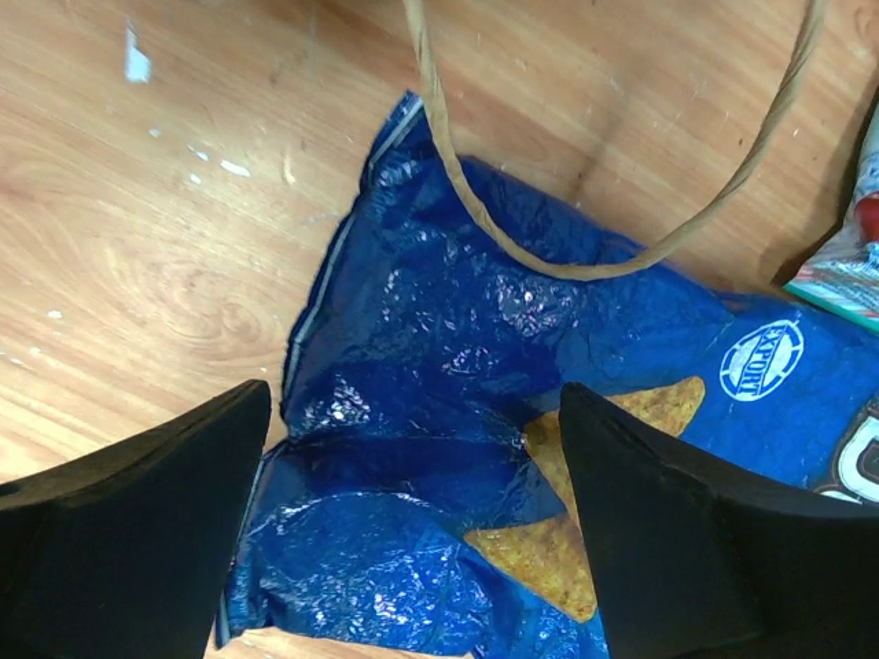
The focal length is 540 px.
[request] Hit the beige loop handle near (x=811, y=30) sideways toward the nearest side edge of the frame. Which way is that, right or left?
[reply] Right.
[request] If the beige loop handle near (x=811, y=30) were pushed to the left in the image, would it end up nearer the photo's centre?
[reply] Yes.
